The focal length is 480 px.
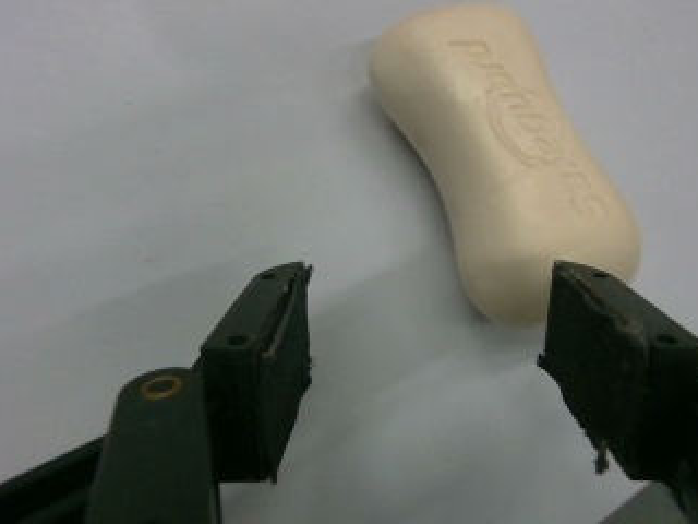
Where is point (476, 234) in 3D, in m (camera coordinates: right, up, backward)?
(0.033, 0.007, -0.120)

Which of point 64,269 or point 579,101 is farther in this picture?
point 579,101

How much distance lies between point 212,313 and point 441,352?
0.203 feet

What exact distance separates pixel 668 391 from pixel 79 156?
0.14 meters

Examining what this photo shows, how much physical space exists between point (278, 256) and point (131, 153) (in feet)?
0.16

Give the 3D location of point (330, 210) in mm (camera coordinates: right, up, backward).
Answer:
(-5, 15, -136)

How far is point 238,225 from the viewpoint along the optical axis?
13.1 centimetres

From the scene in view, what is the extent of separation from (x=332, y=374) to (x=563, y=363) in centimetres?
5.9

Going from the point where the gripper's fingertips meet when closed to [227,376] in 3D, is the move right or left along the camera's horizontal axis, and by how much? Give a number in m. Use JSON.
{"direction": "left", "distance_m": 0.037}

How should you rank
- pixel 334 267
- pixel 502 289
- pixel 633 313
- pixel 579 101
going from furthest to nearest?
pixel 579 101, pixel 334 267, pixel 502 289, pixel 633 313

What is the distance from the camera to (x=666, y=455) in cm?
6.7

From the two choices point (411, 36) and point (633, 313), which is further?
point (411, 36)

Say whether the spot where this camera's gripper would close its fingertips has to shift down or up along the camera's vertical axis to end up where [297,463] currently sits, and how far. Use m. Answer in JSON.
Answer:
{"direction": "down", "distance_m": 0.042}

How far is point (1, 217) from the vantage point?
123 millimetres

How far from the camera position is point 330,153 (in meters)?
0.14

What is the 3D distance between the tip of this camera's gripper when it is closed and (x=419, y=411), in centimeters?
3.5

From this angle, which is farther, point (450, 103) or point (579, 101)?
point (579, 101)

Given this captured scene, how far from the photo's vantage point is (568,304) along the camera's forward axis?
3.34 inches

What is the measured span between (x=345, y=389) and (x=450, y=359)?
0.03 m

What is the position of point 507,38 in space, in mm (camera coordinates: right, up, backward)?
(44, 62, -128)

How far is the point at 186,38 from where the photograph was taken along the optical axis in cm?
14.3

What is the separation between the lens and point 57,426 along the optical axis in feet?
0.37

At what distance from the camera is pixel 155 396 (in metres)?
0.07

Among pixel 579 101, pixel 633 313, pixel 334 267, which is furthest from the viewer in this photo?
pixel 579 101

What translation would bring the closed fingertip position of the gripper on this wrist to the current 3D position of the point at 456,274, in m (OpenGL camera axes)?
(0.012, 0.004, -0.024)

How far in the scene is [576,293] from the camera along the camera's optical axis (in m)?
0.08
